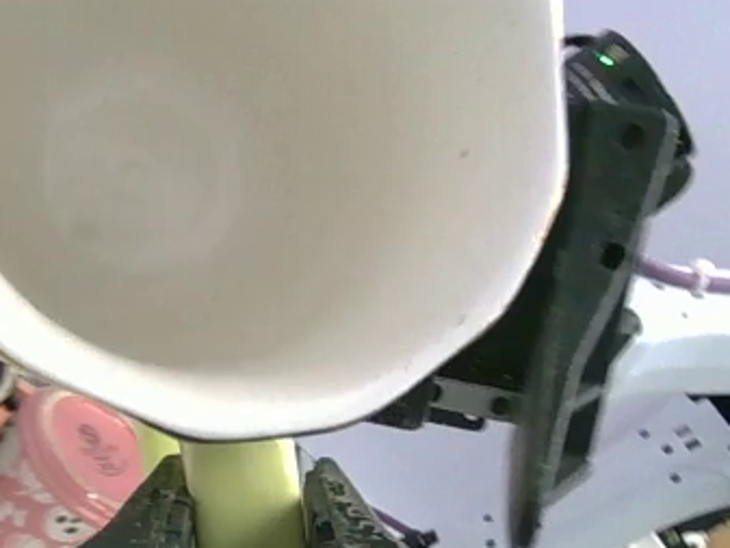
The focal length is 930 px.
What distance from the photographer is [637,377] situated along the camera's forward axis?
450 mm

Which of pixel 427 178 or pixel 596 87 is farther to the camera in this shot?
pixel 596 87

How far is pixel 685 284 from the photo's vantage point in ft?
1.568

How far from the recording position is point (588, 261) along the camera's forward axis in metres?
0.246

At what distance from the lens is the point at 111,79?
14.6cm

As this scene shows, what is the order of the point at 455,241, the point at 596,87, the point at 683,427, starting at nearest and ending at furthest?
1. the point at 455,241
2. the point at 596,87
3. the point at 683,427

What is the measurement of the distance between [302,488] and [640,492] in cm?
48.8

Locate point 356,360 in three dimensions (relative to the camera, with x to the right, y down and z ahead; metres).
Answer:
(-0.002, 0.012, 0.130)

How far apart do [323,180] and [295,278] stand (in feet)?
0.054

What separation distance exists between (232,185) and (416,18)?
41mm

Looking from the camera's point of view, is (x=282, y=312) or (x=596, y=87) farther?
(x=596, y=87)

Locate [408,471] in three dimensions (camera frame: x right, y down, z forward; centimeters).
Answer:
(4.2, 20.2, 94.9)

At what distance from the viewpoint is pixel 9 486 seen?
1.278 ft

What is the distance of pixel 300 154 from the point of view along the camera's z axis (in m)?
0.155

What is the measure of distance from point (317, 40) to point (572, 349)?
0.119m

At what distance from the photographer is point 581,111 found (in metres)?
0.256

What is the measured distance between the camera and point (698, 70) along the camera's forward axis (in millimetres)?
798

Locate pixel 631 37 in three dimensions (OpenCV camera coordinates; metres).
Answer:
(0.207, -0.185, 0.783)

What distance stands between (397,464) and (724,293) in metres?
0.512

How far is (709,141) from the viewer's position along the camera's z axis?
82.4cm

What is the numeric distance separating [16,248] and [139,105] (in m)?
0.032

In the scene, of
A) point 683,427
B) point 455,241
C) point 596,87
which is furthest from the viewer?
point 683,427

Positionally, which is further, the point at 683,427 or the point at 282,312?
the point at 683,427
